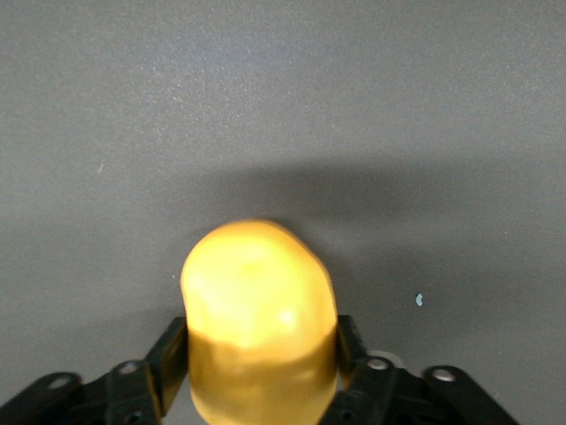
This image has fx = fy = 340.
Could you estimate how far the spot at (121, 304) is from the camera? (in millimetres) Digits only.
172

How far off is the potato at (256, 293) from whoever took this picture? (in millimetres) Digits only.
129

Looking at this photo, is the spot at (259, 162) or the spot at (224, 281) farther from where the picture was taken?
spot at (259, 162)

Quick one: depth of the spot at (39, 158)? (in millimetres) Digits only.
157

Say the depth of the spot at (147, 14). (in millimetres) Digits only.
147

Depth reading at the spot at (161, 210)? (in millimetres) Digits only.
163

